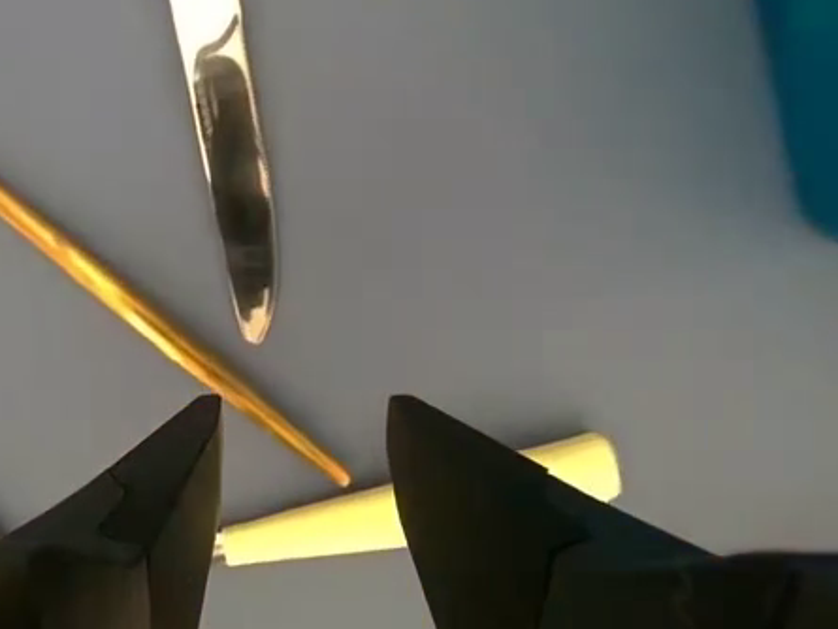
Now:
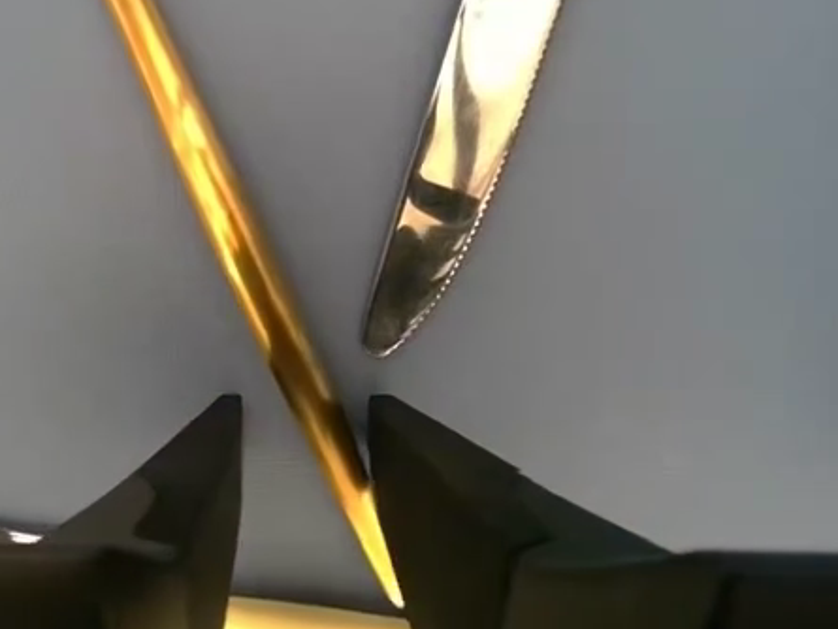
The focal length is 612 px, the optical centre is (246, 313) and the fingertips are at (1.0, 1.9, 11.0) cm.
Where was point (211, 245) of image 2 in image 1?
[129, 324]
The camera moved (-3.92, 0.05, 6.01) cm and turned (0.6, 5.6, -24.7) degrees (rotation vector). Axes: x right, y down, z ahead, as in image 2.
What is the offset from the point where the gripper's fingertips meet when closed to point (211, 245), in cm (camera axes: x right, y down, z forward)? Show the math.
In image 1: (129, 324)
Lens distortion: small
Without the rotation = (129, 324) rotated by (-0.6, -5.6, 24.7) degrees = (72, 267)
Shift in x = 72 - 211 = -139 px
Pixels from centre = 72 - 246 = -174 px
Depth = (focal length × move right - pixels from centre × move ahead) / shift = (612 × (-3.92) - (-174) × 6.01) / (-139) = (-2399.04 - (-1045.74)) / (-139) = -1353.3 / (-139) = 9.7 cm
Right of the camera = (x - centre x) × depth / focal length = (211 - 246) × 9.7 / 612 = -0.6 cm
Down from the camera = (y - centre y) × depth / focal length = (245 - 313) × 9.7 / 612 = -1.1 cm
From the fingertips = (right, down, depth) - fingertips = (-0.6, -1.1, 9.7) - (1.0, 1.9, 11.0) = (-1.6, -3.0, -1.3) cm
Between the fingers? no
